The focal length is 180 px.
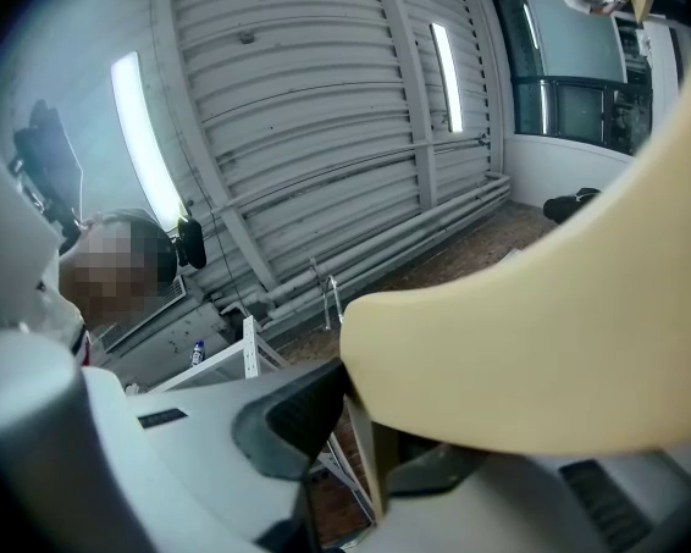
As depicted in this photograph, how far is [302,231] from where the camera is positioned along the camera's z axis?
1.738 meters

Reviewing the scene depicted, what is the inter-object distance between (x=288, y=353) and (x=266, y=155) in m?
1.655

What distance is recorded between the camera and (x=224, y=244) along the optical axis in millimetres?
1480

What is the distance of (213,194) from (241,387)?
1.503m

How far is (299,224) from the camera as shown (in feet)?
5.565

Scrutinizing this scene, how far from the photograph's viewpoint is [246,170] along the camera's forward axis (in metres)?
1.301

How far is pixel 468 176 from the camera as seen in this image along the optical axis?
2.311 m

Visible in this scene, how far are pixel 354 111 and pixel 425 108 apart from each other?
30.02 inches

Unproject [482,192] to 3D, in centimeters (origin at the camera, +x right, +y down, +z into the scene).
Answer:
(188.8, -117.0, 201.0)

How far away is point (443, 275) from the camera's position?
164.1 centimetres

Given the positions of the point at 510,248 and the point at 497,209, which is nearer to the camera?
the point at 510,248

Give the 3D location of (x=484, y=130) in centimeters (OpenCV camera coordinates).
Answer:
(218.7, -237.1, 198.4)

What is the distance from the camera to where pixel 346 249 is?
2.022 meters

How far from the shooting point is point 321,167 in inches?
51.13

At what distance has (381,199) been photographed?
192.7 centimetres

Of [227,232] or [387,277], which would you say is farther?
[387,277]

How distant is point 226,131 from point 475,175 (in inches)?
133.10

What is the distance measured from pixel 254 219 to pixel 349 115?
50.73 inches

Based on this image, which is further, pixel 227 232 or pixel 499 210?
pixel 499 210

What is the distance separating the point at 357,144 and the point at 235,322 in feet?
6.964

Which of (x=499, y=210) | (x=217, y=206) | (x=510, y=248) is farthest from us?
(x=499, y=210)

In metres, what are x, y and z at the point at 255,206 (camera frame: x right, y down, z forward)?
(-0.777, -0.588, 1.457)

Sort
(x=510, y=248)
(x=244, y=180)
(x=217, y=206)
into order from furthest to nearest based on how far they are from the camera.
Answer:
(x=510, y=248)
(x=244, y=180)
(x=217, y=206)
